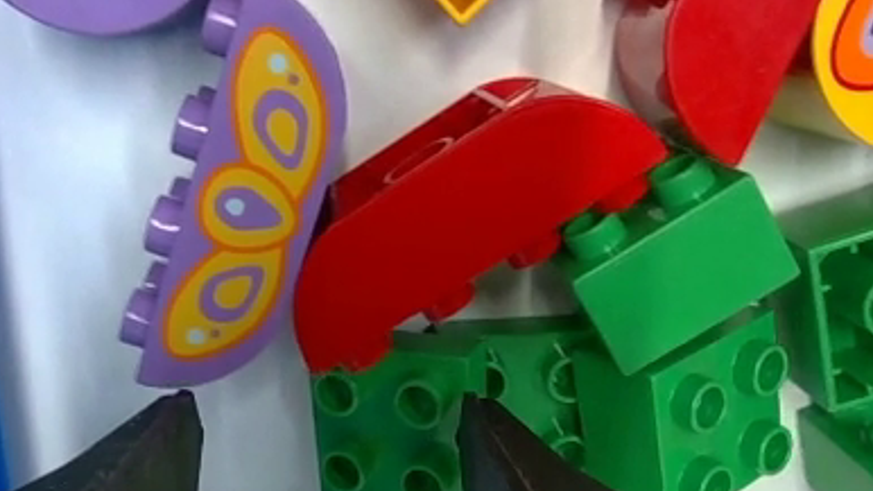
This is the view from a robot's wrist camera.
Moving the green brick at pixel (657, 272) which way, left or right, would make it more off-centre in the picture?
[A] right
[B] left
[A] right
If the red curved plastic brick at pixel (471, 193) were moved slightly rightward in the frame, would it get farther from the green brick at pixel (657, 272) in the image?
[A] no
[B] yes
[A] no
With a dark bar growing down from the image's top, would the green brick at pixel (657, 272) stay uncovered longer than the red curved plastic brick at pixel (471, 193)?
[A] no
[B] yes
[B] yes
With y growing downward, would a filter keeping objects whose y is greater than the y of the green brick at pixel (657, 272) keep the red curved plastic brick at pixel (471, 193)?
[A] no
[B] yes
[A] no
